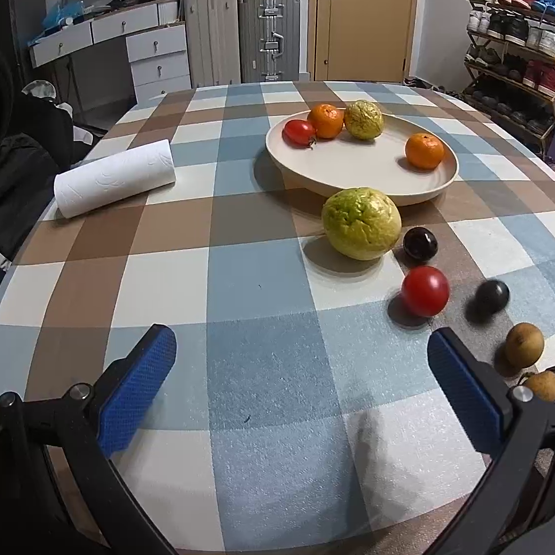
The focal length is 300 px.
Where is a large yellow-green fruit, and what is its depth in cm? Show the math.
Position in the image: (362, 223)
Edge pixels: (326, 235), (398, 211)
Apparent span = sqrt((398 - 326)^2 + (235 - 211)^2) = 76 px
True span: about 5.6 cm
Distance from the camera = focal length * true span / apparent span = 300 * 5.6 / 76 = 22.1 cm
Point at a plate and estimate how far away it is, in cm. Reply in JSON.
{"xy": [340, 163], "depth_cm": 34.5}
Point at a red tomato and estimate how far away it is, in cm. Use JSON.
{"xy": [425, 287], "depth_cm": 18.6}
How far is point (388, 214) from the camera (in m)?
0.211
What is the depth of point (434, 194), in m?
0.274
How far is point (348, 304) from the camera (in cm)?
21.0
